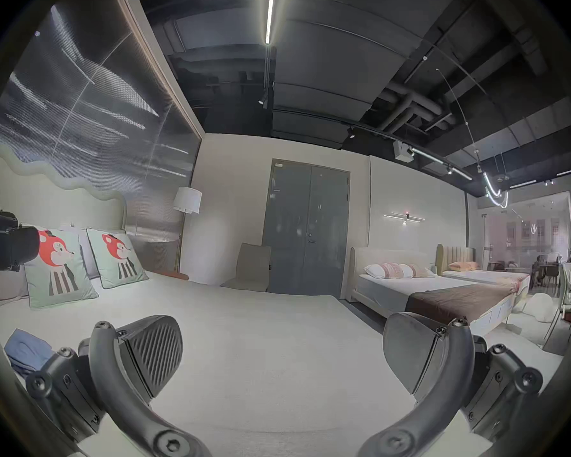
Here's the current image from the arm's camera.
Seen from the camera, the surface at 260,122 lies at a depth of 10.1 feet.
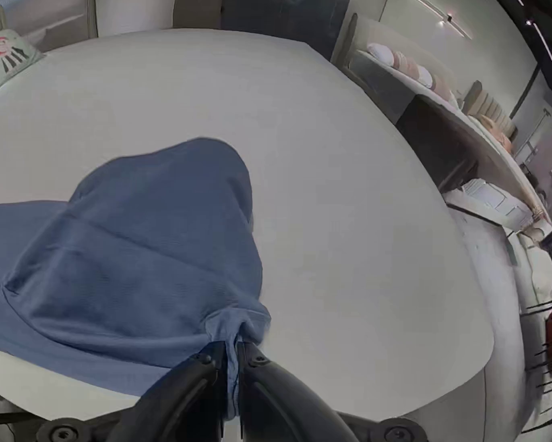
Seen from the camera, the surface at 352,182 lies at a depth of 0.9 feet.
